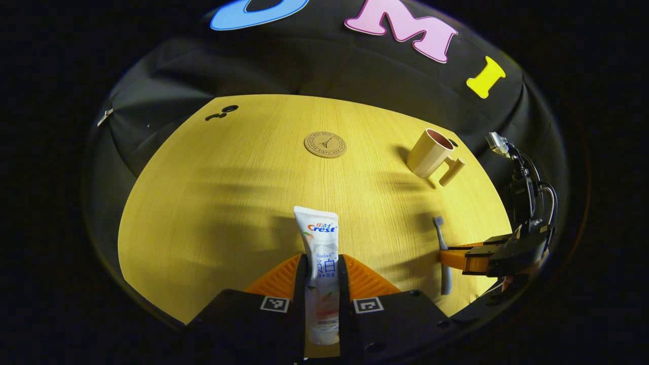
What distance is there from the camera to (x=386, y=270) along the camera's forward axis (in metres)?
0.193

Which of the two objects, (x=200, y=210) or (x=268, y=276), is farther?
(x=200, y=210)

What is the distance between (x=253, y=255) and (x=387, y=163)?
324mm

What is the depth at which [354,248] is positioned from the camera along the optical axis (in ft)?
0.688

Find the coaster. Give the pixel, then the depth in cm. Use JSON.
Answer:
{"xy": [325, 144], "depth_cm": 33.8}

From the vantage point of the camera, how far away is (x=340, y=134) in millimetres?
375

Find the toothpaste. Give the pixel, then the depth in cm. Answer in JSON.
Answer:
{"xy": [320, 253], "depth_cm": 11.9}

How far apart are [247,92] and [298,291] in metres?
0.627

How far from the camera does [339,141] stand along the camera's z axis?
0.353 metres

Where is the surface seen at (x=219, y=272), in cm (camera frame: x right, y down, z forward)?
(-13.8, 13.1, 15.1)

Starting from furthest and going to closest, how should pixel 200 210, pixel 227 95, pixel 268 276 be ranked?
1. pixel 227 95
2. pixel 200 210
3. pixel 268 276

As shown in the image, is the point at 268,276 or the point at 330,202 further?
the point at 330,202

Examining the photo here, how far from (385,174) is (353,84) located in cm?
37.9

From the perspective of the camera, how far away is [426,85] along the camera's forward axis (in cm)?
38.1

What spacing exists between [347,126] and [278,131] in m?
0.183

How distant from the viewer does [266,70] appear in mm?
359

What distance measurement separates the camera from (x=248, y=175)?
0.256m

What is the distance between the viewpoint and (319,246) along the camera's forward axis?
122 millimetres

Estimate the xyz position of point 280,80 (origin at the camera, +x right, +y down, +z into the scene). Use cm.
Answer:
(-14.3, -38.8, 41.2)
